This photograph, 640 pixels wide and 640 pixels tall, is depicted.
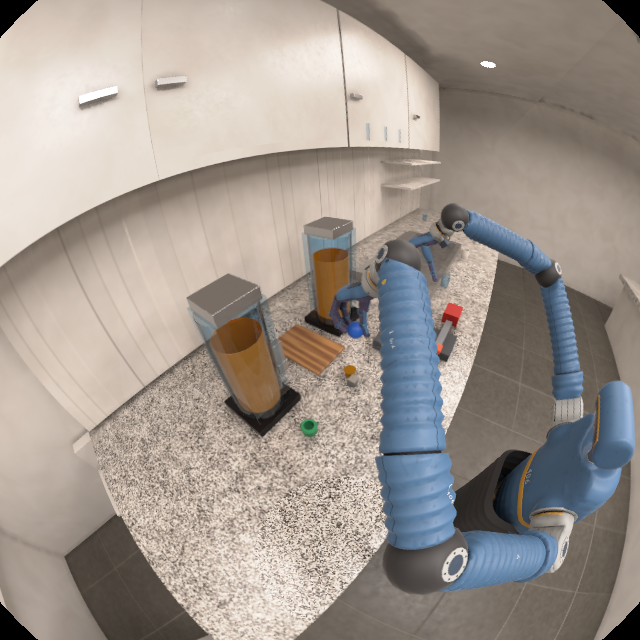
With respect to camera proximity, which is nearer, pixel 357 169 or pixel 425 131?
pixel 357 169

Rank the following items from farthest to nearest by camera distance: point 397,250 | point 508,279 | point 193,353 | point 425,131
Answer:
point 508,279 → point 425,131 → point 193,353 → point 397,250

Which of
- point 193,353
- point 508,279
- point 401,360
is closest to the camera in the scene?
point 401,360

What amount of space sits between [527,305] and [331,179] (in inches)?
132.20

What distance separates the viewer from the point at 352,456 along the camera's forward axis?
0.908 metres

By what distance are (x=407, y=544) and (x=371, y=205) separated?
2.756 metres

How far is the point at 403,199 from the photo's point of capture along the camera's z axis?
10.188 feet

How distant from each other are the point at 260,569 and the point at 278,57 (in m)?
2.062

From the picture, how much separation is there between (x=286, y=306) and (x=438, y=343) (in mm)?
1008

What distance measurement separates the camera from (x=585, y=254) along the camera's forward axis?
2.806 metres

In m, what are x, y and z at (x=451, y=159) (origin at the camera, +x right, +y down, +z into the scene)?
(2.474, -3.019, 3.740)

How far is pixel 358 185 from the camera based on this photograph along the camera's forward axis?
218.4cm

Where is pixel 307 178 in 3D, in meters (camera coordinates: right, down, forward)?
(-0.090, -1.021, 1.663)

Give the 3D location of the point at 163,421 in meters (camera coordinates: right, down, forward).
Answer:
(-0.782, 0.507, 1.051)

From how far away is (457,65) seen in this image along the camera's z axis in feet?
5.897

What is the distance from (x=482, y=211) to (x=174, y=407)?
17.667 ft

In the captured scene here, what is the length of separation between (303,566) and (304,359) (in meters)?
0.968

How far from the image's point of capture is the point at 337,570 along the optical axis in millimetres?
556

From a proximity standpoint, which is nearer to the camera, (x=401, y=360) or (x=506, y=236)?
(x=401, y=360)

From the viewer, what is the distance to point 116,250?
2.874ft

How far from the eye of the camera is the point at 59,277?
0.679 meters

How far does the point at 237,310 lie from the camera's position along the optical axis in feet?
2.403

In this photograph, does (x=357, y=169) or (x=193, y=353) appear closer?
(x=193, y=353)
